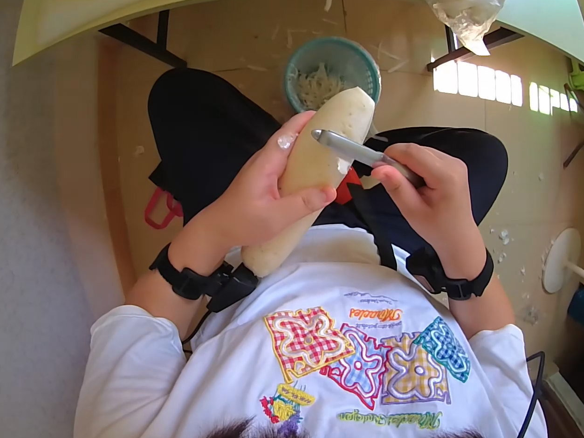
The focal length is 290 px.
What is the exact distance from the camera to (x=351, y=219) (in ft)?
1.37

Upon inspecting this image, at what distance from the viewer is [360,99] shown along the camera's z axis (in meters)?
0.21

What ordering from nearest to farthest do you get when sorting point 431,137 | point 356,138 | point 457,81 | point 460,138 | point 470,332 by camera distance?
point 356,138 → point 470,332 → point 460,138 → point 431,137 → point 457,81

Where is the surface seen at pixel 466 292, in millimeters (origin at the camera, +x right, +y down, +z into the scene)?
(199, 85, 274)

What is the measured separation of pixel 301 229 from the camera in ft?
0.91

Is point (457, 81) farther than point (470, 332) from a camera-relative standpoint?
Yes

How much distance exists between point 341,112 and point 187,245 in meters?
0.19

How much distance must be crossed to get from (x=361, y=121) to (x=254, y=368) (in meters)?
0.21

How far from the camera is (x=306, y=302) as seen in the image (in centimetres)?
28.1

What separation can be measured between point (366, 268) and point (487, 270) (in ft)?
0.49

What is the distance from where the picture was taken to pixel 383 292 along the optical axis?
0.990 ft

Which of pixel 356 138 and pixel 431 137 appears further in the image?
pixel 431 137

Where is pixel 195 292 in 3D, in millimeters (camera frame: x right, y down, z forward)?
(-103, 80, 288)

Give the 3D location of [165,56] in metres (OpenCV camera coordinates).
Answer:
(-0.397, -0.517, 0.737)

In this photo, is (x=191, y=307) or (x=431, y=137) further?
(x=431, y=137)

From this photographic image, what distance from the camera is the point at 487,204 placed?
0.49 m

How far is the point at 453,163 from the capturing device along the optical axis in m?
0.22

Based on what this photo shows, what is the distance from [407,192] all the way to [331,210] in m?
0.21

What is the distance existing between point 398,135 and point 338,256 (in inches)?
20.94

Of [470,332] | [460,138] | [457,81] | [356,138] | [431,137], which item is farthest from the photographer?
[457,81]

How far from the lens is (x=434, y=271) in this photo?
0.32 m

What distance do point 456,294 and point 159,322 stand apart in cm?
33.1

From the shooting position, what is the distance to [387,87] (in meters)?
0.93
